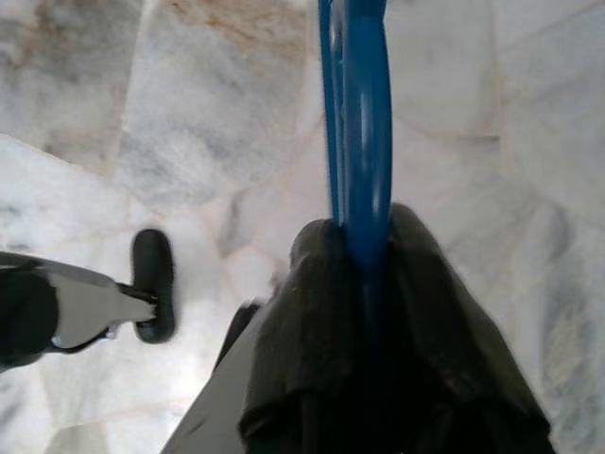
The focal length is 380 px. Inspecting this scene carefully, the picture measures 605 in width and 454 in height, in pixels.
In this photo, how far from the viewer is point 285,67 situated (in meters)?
0.661

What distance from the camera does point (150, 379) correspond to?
66.1 centimetres

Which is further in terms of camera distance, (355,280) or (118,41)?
(118,41)

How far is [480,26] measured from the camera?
0.649 m

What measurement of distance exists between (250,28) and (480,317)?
71.5 centimetres

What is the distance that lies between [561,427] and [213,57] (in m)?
0.858

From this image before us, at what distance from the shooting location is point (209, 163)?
0.665 meters

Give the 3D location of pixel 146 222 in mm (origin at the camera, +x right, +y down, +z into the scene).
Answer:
(-270, -1, 668)

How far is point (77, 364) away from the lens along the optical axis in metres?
0.674

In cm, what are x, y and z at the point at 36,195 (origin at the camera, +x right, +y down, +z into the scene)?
(-47.8, -5.1, 68.5)

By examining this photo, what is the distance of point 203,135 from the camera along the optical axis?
0.667 meters

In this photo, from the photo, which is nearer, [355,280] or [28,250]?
[355,280]

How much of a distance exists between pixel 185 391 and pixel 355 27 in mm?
699

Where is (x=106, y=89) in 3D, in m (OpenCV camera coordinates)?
(-0.350, -0.241, 0.681)

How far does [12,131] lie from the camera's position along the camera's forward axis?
69.3 centimetres

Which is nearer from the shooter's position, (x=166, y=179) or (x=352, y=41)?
(x=352, y=41)

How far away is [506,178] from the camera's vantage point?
638 mm

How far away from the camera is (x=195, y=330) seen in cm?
65.5

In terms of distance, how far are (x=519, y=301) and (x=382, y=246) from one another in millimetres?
674

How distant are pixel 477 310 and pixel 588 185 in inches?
28.62

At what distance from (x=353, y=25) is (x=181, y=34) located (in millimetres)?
712
